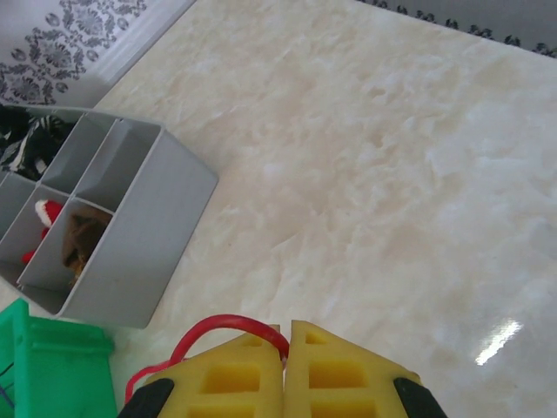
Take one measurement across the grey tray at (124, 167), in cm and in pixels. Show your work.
Actual size ≈ 16.0 cm
Opposite edges: (51, 313), (132, 120)
Size in pixels = √((132 − 51)² + (313 − 120)²) = 209 px
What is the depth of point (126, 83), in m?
0.473
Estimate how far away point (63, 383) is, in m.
0.236
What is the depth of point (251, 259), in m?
0.272
